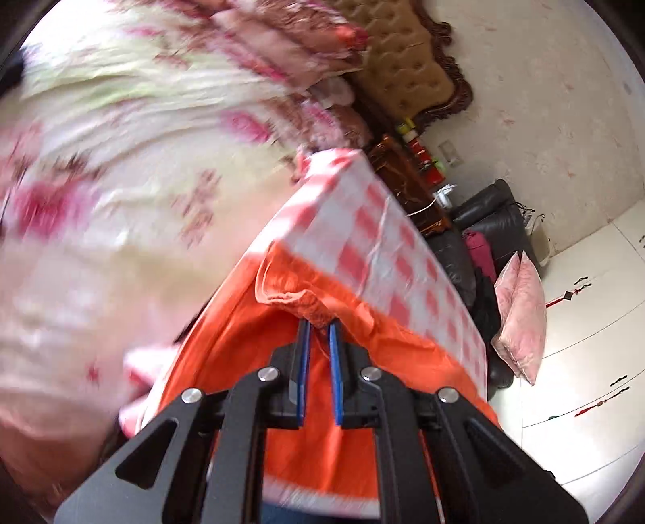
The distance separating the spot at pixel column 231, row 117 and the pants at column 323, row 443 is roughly 621 mm.
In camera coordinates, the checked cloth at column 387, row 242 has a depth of 424 mm.
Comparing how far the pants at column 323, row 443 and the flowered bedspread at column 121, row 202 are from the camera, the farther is the flowered bedspread.
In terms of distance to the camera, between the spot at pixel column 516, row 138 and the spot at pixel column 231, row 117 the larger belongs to the spot at pixel column 516, row 138.
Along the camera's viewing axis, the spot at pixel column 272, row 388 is 77 mm out.
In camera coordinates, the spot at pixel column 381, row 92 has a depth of 1150 mm.
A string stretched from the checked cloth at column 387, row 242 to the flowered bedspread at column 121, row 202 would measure 435 mm.
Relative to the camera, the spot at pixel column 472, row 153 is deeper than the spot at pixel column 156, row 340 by 997 mm.
